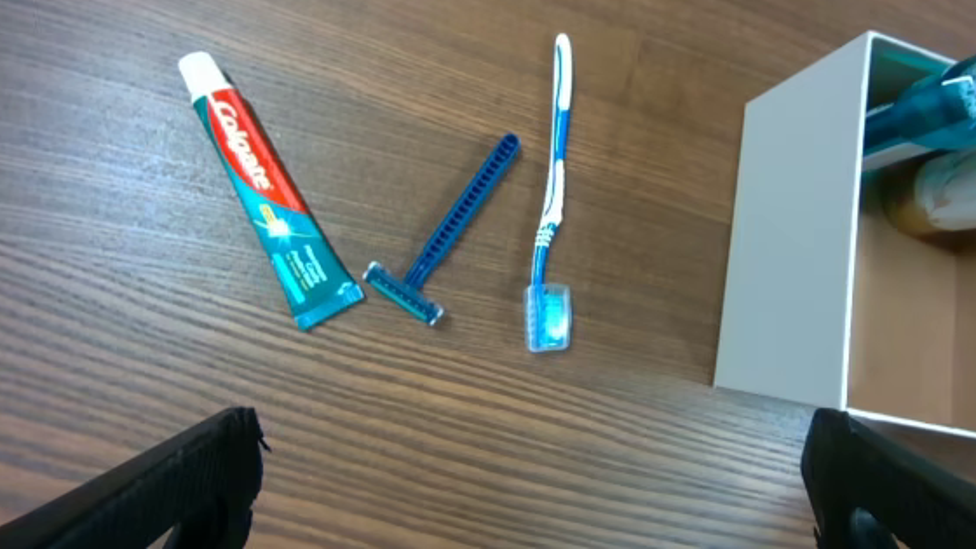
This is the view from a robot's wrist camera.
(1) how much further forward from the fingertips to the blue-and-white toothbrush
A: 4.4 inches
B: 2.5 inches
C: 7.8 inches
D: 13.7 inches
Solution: C
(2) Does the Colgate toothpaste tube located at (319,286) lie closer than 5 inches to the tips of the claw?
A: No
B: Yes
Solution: A
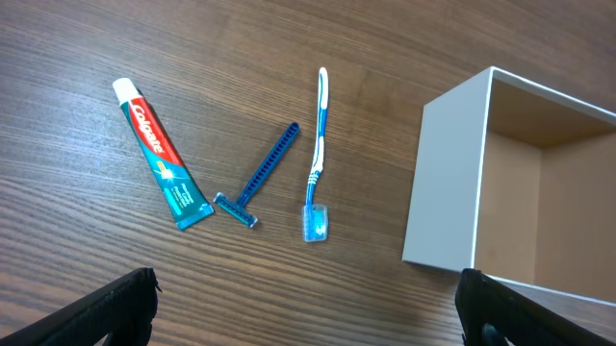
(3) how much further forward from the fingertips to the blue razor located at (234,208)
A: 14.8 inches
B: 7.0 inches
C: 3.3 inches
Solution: B
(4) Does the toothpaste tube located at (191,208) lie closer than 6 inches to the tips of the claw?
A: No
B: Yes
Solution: A
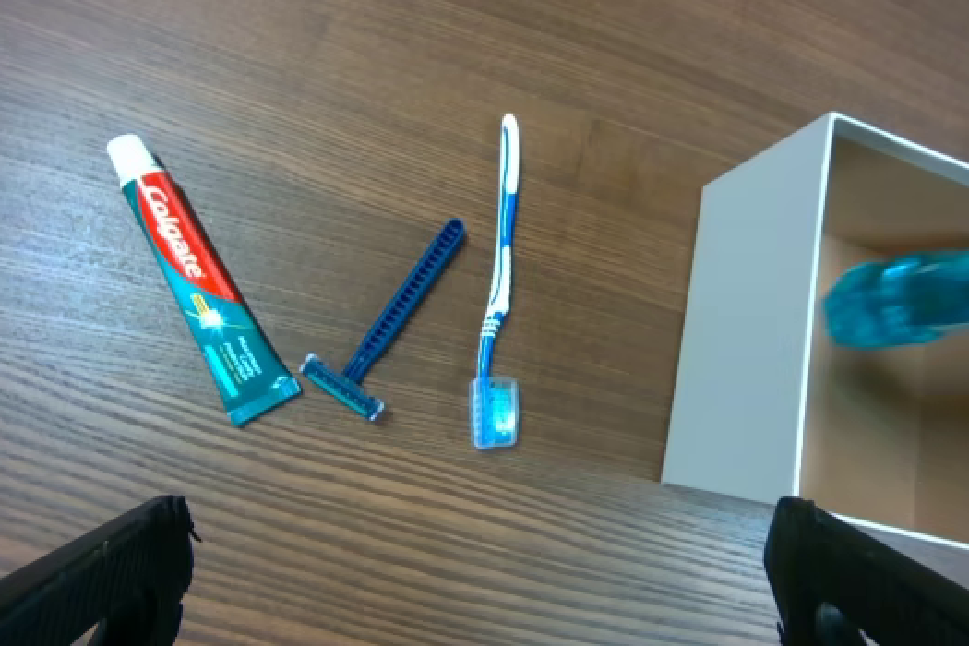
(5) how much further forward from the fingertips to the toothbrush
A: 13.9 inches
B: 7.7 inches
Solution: B
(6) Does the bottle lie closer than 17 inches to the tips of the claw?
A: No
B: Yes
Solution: B
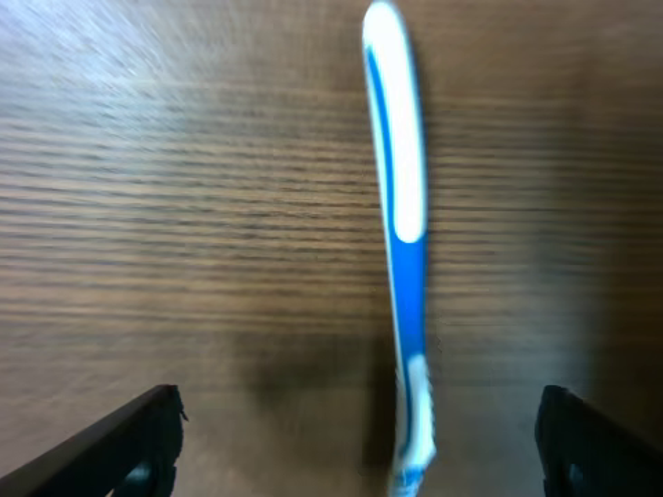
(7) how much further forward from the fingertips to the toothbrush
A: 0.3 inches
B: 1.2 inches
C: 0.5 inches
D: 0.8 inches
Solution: B
